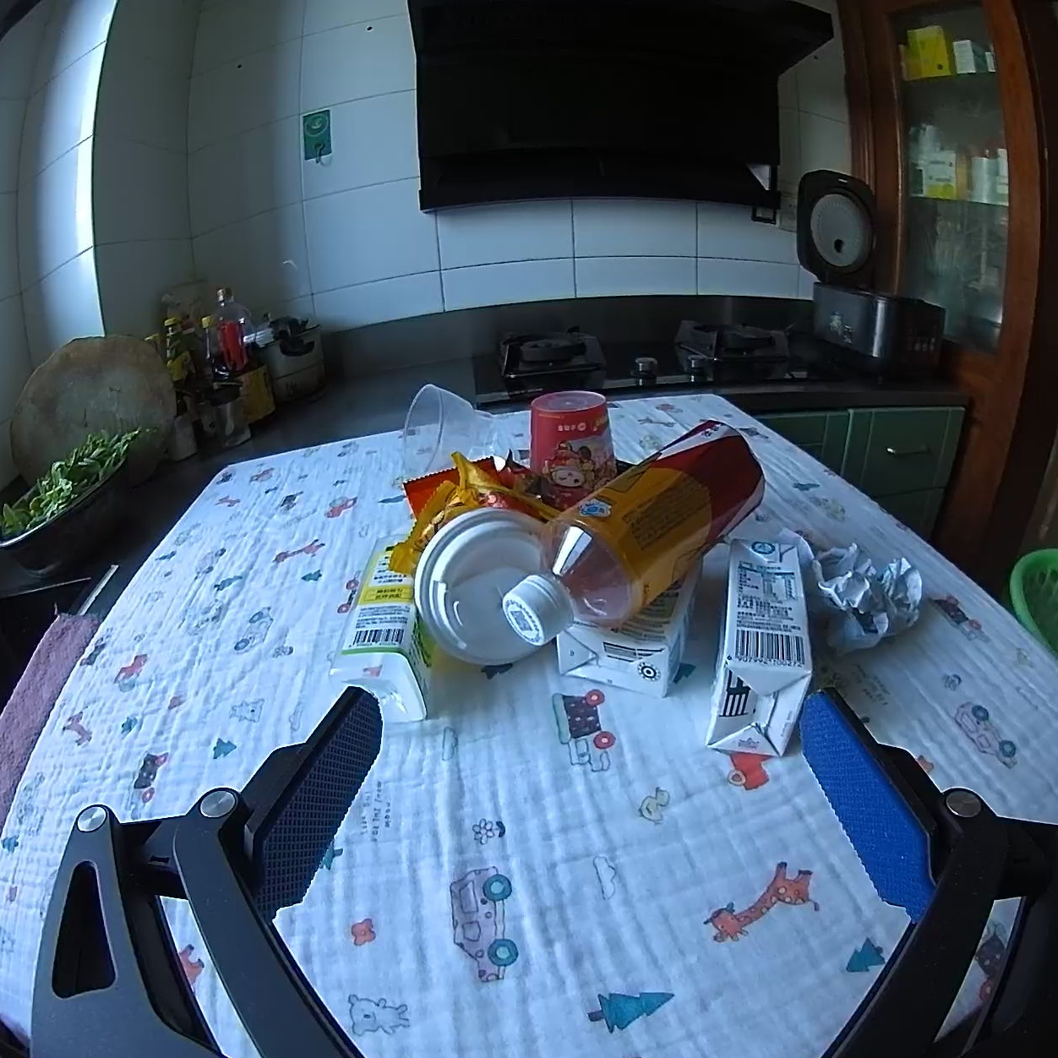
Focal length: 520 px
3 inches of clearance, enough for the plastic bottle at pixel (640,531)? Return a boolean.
true
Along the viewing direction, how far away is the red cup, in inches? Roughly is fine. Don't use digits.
fourteen inches
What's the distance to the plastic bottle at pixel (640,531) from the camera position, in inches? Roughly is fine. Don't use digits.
ten inches
